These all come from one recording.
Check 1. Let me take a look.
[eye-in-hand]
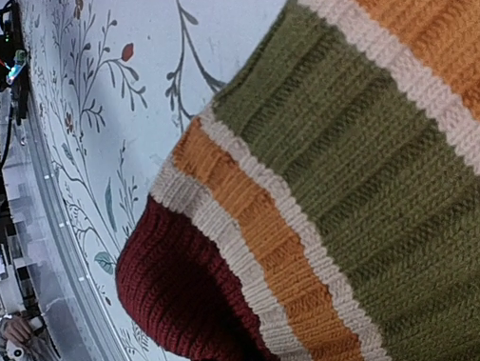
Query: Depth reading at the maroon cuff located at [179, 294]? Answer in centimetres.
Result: roughly 8.7cm
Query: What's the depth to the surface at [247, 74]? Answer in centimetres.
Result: roughly 7.0cm
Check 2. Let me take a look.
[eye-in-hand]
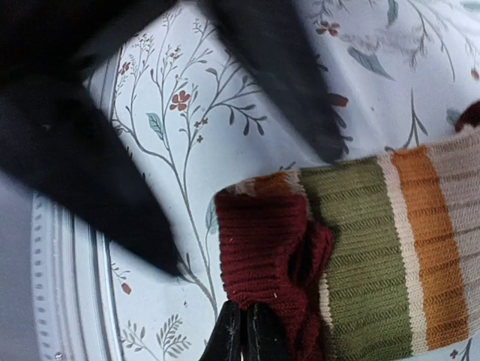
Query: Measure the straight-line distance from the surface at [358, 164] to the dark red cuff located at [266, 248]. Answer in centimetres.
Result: roughly 5.3cm
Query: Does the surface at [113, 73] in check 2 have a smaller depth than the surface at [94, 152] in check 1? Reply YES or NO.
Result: NO
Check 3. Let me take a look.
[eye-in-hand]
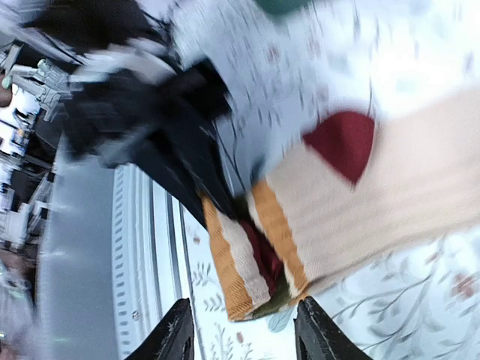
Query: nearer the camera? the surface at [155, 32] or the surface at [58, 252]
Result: the surface at [155, 32]
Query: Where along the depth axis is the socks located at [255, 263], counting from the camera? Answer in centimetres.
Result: roughly 14.5cm
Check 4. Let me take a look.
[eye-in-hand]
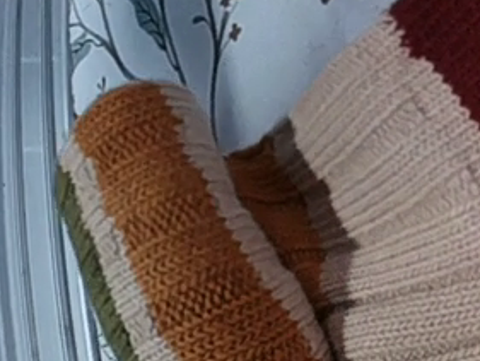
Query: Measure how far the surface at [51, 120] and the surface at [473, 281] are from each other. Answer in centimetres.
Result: roughly 16.7cm
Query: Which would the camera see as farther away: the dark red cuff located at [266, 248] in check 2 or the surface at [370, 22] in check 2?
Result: the surface at [370, 22] in check 2
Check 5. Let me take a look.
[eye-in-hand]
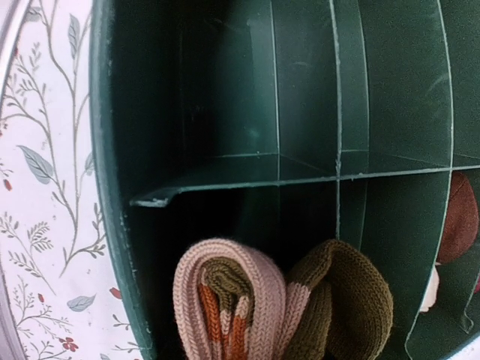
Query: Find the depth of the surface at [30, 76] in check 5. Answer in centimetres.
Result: roughly 11.1cm
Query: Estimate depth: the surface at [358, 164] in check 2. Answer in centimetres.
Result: roughly 10.1cm
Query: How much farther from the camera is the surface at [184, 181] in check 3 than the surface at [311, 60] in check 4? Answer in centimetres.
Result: 4.2cm
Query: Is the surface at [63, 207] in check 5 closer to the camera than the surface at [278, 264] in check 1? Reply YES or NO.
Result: NO
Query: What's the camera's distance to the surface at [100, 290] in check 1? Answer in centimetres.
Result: roughly 20.3cm
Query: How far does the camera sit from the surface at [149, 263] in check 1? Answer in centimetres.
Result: roughly 9.0cm
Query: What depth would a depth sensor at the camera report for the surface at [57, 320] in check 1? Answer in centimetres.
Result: roughly 39.6cm
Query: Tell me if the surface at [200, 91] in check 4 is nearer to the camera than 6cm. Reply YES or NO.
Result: NO
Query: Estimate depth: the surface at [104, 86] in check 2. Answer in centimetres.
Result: roughly 20.4cm
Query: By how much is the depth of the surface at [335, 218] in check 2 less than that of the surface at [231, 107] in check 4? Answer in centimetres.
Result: 4.0cm
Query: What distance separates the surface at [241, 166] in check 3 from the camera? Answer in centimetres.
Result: roughly 20.6cm
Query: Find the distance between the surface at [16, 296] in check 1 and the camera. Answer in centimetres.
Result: roughly 76.7cm
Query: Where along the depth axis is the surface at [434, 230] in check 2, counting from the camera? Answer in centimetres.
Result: roughly 8.0cm
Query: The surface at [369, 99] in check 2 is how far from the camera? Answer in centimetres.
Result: roughly 11.1cm
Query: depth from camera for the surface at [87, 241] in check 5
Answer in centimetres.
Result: roughly 13.6cm
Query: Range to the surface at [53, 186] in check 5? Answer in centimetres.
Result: roughly 12.6cm
